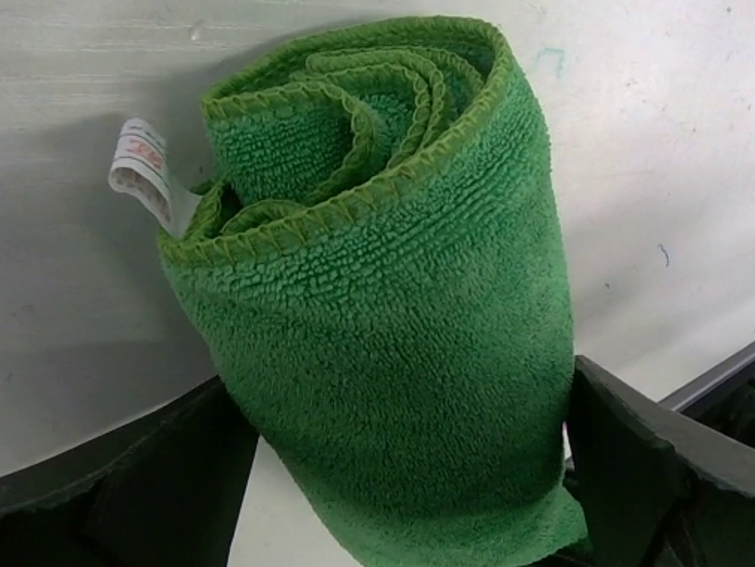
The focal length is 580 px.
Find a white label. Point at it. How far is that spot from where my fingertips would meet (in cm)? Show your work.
Where the fingertips would meet: at (414, 363), depth ≈ 14.8 cm
White label: at (142, 161), depth ≈ 9.5 cm
Forward = object depth - fingertip depth = 9.5 - 14.8 = -5.3 cm
Right of the fingertips ≈ -4.2 cm
Down from the fingertips ≈ -4.2 cm
Distance = √(forward² + right² + down²) = √((-5.3)² + (-4.2)² + (-4.2)²) = 8.0 cm
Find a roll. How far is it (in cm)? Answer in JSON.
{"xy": [393, 323], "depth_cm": 8.7}
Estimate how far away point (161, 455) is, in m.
0.09
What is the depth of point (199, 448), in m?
0.10
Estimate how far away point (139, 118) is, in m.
0.11
